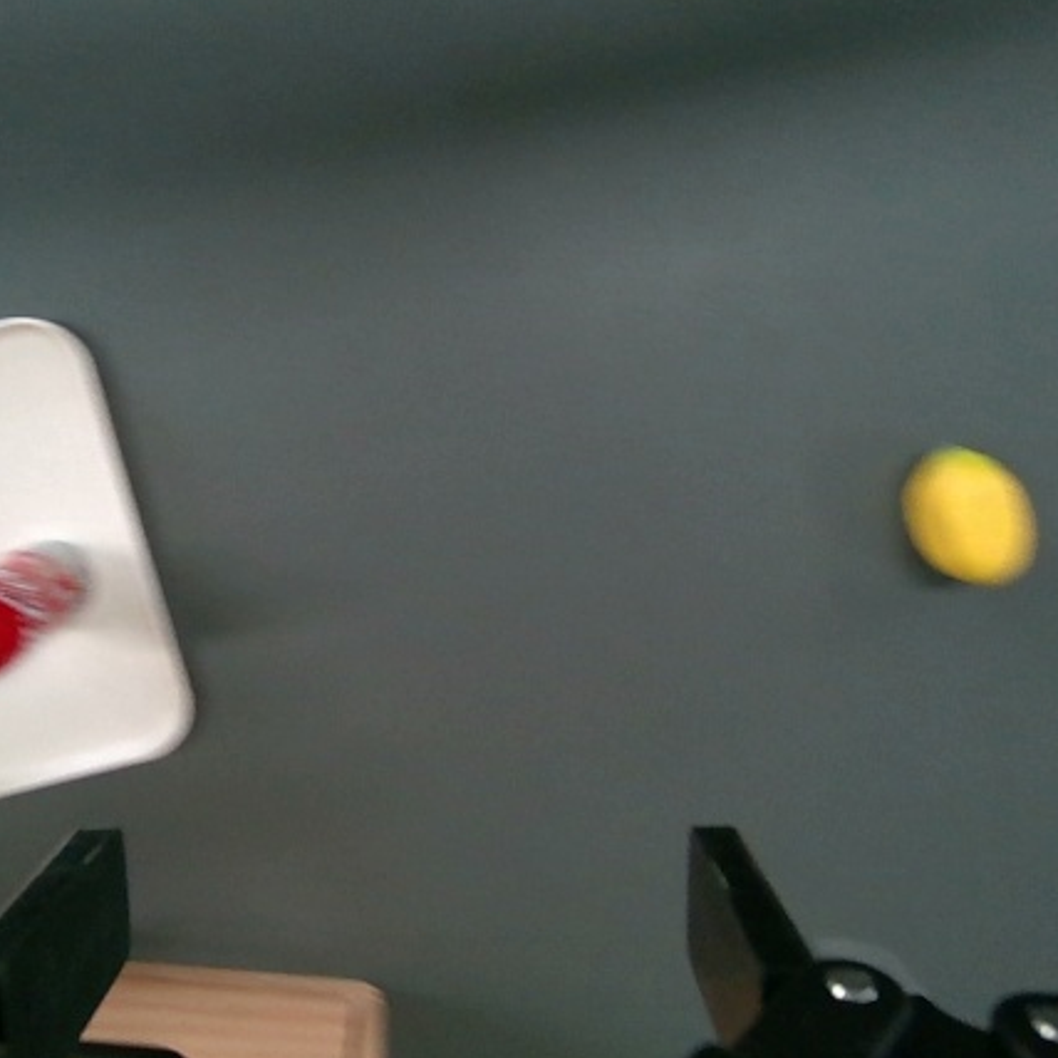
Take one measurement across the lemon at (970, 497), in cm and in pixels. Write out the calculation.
Actual size ≈ 8.2 cm
Endpoints: (970, 449), (970, 583)
Size in the image = 583 − 449 = 134 px
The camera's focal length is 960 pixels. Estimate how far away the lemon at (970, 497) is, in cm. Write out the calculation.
Distance = focal length × actual size / size in the image = 960 × 8.2 / 134 = 58.7 cm
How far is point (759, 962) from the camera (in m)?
0.10
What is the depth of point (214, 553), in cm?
57.6
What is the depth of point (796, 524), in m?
0.60
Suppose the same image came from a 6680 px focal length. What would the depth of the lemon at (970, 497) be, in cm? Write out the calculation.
Distance = focal length × actual size / size in the image = 6680 × 8.2 / 134 = 408.8 cm
